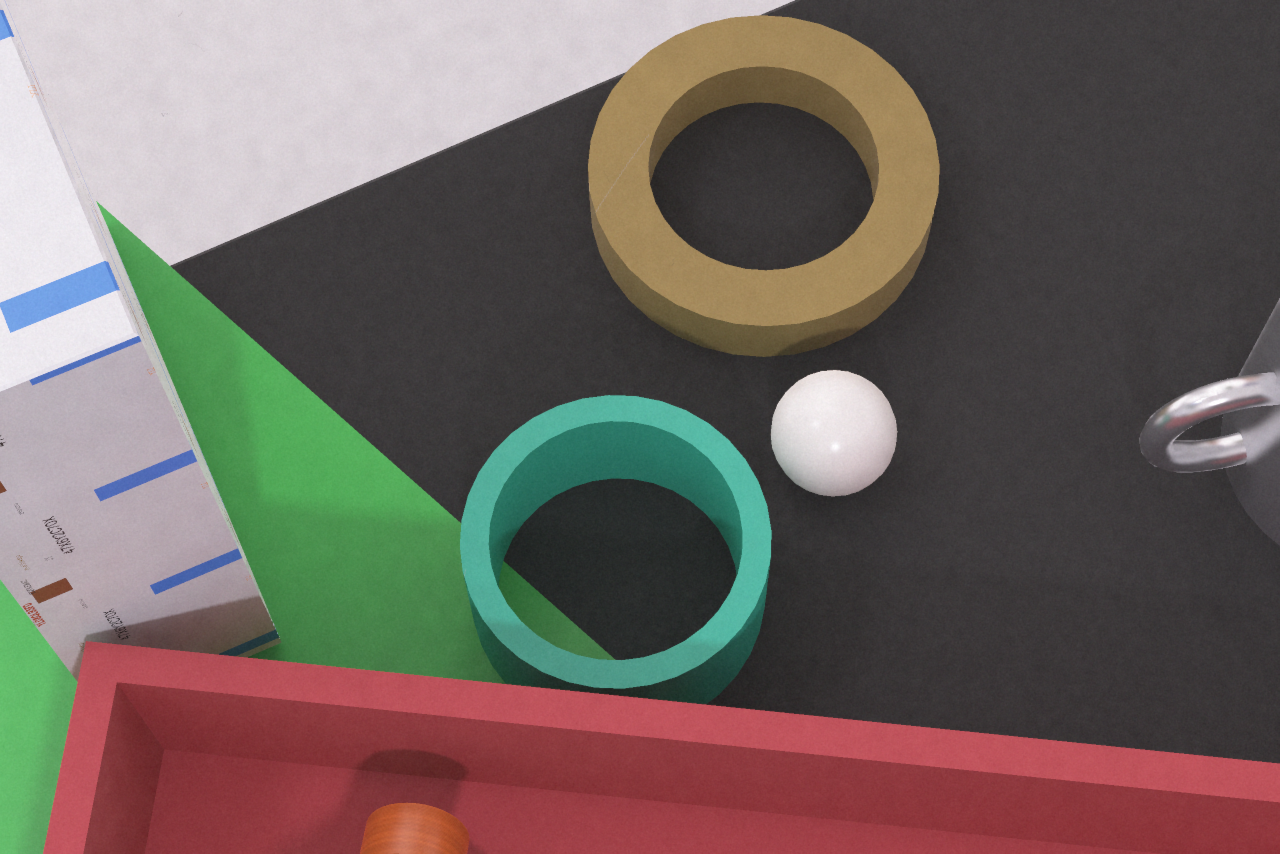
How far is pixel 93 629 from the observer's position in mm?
705

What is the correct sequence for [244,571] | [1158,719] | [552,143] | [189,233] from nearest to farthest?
[244,571]
[1158,719]
[552,143]
[189,233]

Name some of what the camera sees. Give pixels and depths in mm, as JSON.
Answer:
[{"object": "ball", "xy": [833, 433], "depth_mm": 765}]

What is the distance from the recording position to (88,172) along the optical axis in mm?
1565

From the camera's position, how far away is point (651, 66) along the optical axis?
0.83 metres

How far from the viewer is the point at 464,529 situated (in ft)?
2.44

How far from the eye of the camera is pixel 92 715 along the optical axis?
694 millimetres

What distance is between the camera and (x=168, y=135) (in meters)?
1.57

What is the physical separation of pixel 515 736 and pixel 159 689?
0.10m

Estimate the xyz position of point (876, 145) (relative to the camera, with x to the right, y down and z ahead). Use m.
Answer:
(0.078, -0.093, 0.820)

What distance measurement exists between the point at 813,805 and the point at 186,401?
0.803 ft

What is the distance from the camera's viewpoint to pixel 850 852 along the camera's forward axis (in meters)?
0.75

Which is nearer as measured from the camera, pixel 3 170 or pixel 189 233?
pixel 3 170

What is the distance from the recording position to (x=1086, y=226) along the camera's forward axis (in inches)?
32.87

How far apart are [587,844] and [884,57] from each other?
0.966ft

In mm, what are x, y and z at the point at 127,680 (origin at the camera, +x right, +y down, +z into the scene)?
(-144, 71, 698)

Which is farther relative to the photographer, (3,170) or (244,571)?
(244,571)
